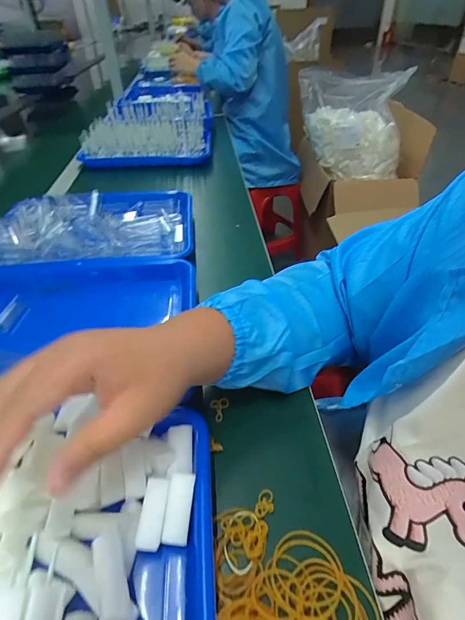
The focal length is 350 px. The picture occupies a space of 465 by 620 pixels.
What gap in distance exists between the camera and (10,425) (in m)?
0.190

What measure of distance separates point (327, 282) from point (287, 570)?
257mm

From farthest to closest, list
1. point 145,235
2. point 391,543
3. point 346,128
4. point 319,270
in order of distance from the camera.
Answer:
1. point 346,128
2. point 145,235
3. point 319,270
4. point 391,543

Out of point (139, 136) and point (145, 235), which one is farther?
point (139, 136)

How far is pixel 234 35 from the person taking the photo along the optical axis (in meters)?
1.138

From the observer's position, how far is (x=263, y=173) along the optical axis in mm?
1556

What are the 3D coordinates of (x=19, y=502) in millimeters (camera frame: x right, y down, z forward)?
(-145, 131, 239)

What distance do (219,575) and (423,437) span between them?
0.547ft

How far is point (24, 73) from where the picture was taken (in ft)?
5.043

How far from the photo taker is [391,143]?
4.235 ft

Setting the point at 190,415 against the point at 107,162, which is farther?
the point at 107,162

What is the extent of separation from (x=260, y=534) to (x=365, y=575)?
7.6 cm

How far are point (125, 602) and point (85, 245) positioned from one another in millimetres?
464

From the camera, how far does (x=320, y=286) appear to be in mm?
371

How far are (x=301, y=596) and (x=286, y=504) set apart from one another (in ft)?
0.204

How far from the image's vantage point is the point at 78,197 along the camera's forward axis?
2.157 feet

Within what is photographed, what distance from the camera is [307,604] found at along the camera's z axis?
23.1cm

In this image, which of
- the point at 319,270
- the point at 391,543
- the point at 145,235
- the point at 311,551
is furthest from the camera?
the point at 145,235

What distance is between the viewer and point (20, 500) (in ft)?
0.788

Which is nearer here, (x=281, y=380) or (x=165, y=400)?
(x=165, y=400)

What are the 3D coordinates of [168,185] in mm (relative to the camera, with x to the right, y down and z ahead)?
(-153, -298, 841)

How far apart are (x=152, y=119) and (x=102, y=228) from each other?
557mm

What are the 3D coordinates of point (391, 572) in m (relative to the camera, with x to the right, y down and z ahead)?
(0.103, 0.171, 0.229)
